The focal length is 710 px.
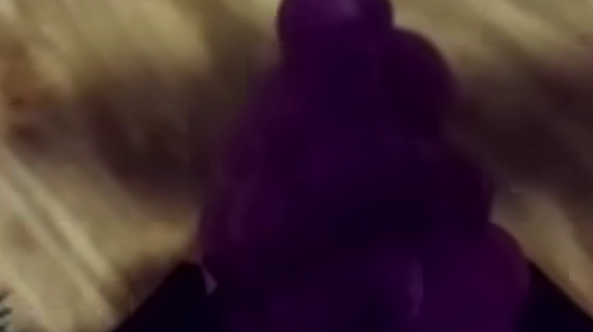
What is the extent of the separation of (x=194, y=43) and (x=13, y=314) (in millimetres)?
104

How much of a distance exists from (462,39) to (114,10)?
0.298 ft

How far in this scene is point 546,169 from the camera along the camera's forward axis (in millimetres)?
167

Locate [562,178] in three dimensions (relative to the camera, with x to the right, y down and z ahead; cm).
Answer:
(6.5, 0.4, 16.6)

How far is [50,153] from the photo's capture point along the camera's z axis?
0.19m

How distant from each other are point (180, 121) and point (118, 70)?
0.073 feet

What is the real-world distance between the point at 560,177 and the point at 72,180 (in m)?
0.13

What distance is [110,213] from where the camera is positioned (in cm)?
19.4

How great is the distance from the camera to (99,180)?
192mm

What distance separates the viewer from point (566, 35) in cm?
15.9

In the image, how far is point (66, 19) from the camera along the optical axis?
18.5 centimetres

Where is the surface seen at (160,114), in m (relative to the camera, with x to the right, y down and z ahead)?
(-0.036, -0.013, 0.185)

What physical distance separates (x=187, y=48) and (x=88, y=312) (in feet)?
0.28

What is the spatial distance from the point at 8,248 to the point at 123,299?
0.132ft

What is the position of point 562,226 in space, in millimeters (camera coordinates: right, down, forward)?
(67, 16, 169)

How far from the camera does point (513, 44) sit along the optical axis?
0.16m

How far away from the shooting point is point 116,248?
0.20 m

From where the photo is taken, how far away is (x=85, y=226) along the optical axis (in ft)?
0.65
